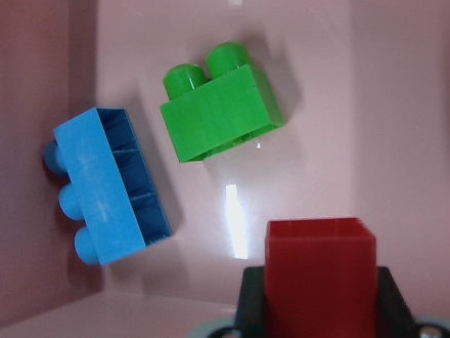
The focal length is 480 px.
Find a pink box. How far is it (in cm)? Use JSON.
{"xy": [418, 16], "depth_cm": 28.4}
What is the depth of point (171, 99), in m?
0.300
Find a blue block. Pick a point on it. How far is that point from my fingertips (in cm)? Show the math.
Where the fingertips would meet: pixel (316, 295), depth ≈ 16.0 cm
Blue block: pixel (109, 193), depth ≈ 30.3 cm
Ahead = object depth - fingertip depth = 30.3 - 16.0 = 14.3 cm
Right of the fingertips ≈ -12.1 cm
Down from the fingertips ≈ -1.4 cm
Distance = √(ahead² + right² + down²) = √(14.3² + (-12.1)² + (-1.4)²) = 18.8 cm
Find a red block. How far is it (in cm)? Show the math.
Location: (321, 261)
Opposite edges: (265, 293), (376, 293)
Apparent size = 376 - 265 = 111 px
Real size ≈ 3.2 cm
Depth = focal length × real size / apparent size = 480 × 3.2 / 111 = 13.8 cm
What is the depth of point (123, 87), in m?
0.339
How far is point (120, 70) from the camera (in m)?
0.340
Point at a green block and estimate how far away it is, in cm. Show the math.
Location: (223, 111)
Opposite edges: (165, 122), (266, 78)
Apparent size = √((266 - 165)² + (122 - 78)²) = 110 px
Real size ≈ 6.8 cm
Depth = focal length × real size / apparent size = 480 × 6.8 / 110 = 29.7 cm
